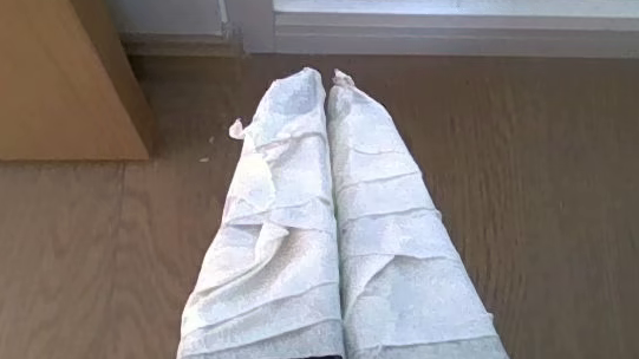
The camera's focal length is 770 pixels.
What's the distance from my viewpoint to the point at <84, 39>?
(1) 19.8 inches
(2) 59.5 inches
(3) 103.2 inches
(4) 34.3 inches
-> (1) 19.8 inches
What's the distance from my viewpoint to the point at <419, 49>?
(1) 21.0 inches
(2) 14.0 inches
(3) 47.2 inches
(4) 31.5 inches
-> (4) 31.5 inches
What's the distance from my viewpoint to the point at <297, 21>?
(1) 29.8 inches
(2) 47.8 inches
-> (1) 29.8 inches
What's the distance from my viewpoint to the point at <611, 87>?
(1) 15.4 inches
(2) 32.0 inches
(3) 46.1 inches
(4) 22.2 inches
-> (2) 32.0 inches
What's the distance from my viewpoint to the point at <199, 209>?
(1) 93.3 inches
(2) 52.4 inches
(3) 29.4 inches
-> (3) 29.4 inches
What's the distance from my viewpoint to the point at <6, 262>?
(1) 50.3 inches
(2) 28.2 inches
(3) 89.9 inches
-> (2) 28.2 inches
